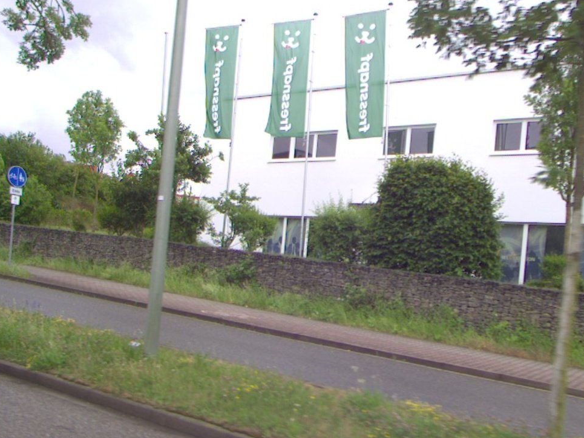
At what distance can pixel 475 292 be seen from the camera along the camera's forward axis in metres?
13.9

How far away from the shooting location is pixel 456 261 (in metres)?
15.3

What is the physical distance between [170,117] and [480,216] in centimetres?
981

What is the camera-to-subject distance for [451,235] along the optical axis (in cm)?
1536

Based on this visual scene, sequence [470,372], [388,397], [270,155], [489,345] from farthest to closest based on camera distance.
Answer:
[270,155] → [489,345] → [470,372] → [388,397]

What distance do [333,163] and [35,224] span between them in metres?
14.0

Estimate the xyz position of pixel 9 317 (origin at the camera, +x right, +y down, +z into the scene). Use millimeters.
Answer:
(-4175, 1420, 9060)

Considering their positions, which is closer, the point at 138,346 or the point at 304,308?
the point at 138,346

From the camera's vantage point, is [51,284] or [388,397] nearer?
[388,397]

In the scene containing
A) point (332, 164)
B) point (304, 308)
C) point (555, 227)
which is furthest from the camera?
point (332, 164)

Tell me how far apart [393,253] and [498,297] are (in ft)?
11.7

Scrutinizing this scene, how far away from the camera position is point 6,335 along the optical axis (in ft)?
26.8

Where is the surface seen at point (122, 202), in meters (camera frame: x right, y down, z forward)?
(-6.37, -0.53, 23.32)

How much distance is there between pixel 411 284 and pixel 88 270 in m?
12.1

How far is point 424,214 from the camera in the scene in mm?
15747

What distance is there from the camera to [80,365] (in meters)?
7.22

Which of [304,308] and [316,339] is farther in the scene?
[304,308]

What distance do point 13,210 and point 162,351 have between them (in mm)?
22803

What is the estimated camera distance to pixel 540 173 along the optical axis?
16.7 feet

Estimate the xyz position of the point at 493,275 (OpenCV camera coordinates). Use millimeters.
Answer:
(5323, 1427, 15396)

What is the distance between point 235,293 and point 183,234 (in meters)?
4.77

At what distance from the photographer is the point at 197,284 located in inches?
687

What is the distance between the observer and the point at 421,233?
51.5 feet
